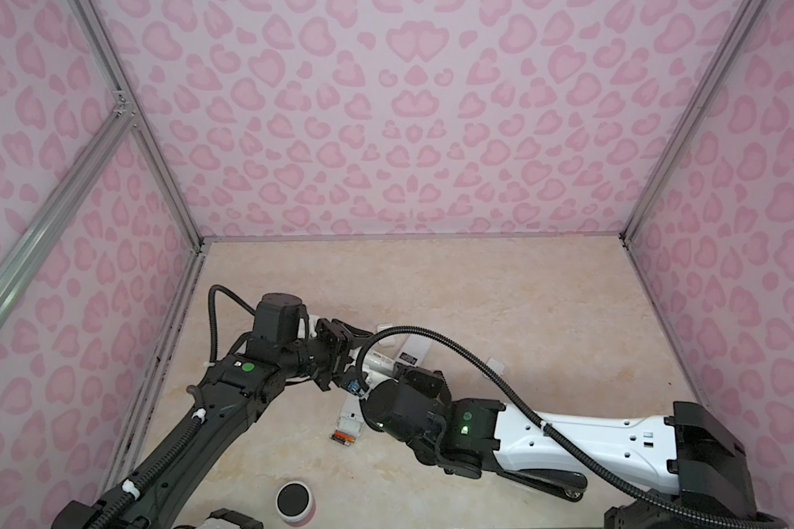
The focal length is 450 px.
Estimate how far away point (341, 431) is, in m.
0.886
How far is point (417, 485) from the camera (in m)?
0.833
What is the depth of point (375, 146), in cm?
105.9
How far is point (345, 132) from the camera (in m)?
1.030
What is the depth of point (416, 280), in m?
1.143
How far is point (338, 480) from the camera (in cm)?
83.9
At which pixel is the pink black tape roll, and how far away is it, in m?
(294, 502), 0.766 m
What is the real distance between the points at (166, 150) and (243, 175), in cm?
17.5
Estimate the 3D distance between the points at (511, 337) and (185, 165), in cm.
86.3
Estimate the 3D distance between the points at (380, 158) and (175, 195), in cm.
51.4
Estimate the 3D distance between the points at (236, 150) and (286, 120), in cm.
14.7
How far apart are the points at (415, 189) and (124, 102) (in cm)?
65.8
